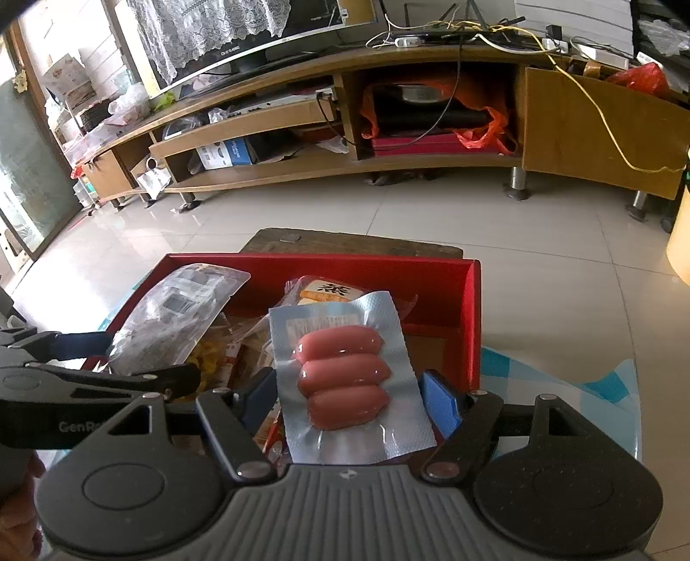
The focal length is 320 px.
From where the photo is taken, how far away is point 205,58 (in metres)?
0.745

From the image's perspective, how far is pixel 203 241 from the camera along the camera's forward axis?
90.5 cm

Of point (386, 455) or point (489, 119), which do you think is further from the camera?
point (489, 119)

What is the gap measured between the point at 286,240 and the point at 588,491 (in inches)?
15.36

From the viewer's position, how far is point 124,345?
0.180 m

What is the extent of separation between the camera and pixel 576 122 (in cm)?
44.1

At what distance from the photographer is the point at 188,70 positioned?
0.785m

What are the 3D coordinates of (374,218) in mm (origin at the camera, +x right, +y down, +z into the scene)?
(64, -203, 776)

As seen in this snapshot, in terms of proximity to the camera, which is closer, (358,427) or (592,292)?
(358,427)

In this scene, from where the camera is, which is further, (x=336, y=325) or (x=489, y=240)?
(x=489, y=240)

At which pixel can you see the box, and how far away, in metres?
(469, 316), 0.179 metres

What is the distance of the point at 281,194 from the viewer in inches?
37.72

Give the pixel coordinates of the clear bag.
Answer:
[172, 319]

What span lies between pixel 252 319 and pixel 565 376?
0.471 m

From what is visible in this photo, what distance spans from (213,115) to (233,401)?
0.883 m

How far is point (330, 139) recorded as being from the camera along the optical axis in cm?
86.0

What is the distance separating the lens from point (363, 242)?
355mm

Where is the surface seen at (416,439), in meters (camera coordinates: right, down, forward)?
(0.028, 0.058, 0.123)
